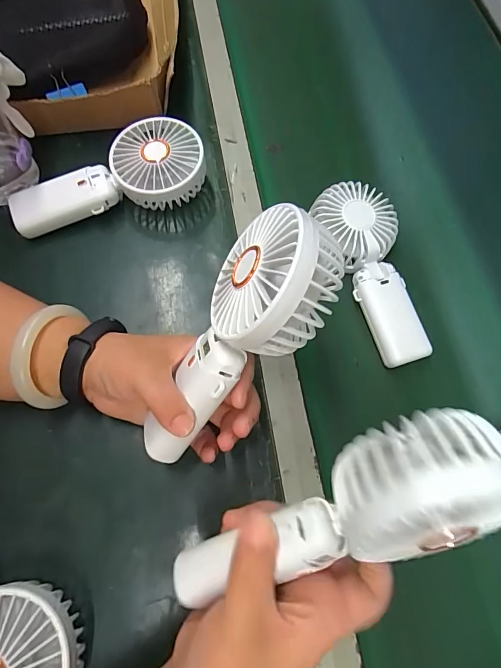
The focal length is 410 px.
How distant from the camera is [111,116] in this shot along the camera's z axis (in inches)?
15.50

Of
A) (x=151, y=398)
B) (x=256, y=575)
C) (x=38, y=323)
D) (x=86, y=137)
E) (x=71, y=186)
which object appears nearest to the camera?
(x=256, y=575)

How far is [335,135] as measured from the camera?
35.76 inches

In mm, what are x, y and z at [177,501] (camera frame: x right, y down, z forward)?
(-56, 126, 341)

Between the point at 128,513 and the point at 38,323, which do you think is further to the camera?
the point at 128,513

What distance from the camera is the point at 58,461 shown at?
13.31 inches

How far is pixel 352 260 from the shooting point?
38.9 centimetres

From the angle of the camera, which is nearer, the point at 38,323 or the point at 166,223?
the point at 38,323

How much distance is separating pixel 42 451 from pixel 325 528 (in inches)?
9.18

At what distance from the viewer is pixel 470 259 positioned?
0.933 m

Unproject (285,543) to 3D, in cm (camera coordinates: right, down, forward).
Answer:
(1.7, 9.9, 21.3)

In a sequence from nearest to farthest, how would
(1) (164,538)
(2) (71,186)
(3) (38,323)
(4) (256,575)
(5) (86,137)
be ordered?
(4) (256,575)
(3) (38,323)
(1) (164,538)
(2) (71,186)
(5) (86,137)

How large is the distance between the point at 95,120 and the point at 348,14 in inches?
20.79

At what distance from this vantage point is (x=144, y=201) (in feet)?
1.274

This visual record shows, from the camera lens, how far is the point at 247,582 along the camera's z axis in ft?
0.667

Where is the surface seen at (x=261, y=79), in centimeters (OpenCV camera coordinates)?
(2.4, -55.1, 80.5)

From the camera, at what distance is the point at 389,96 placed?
805mm

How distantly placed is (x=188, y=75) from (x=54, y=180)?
0.217 metres

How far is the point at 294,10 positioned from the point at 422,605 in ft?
2.745

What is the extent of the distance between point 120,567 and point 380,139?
3.068 ft

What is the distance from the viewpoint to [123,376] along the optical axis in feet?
0.873

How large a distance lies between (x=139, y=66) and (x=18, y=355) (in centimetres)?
35.6

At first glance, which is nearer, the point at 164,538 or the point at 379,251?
the point at 164,538
